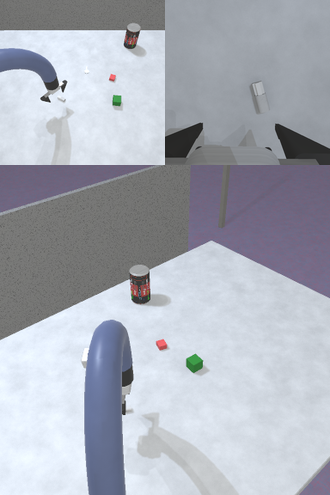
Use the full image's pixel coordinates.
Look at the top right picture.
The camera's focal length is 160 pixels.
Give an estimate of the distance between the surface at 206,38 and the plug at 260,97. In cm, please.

9.4

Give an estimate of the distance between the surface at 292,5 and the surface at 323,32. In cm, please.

4.9

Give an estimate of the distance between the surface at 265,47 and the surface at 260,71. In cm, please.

3.0

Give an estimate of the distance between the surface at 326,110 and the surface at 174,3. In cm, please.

22.4

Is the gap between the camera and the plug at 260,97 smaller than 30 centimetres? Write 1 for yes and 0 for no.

1

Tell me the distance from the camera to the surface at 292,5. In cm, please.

18.5

